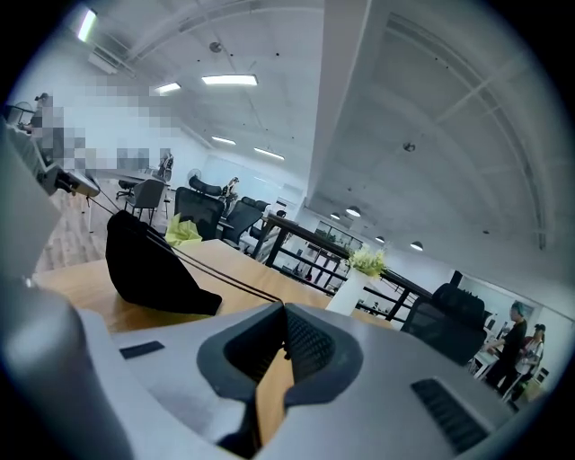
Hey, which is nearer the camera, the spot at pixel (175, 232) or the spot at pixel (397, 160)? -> the spot at pixel (175, 232)
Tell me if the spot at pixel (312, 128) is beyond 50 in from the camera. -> yes
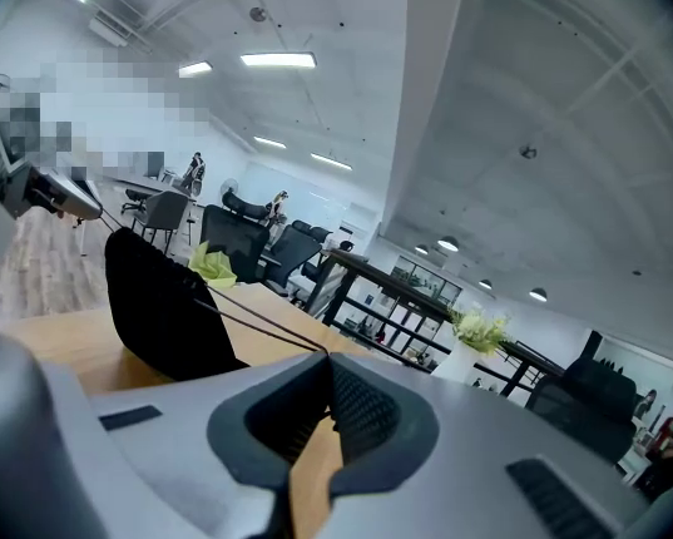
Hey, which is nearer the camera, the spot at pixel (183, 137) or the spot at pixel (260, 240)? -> the spot at pixel (260, 240)
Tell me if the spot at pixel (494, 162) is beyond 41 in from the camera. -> yes
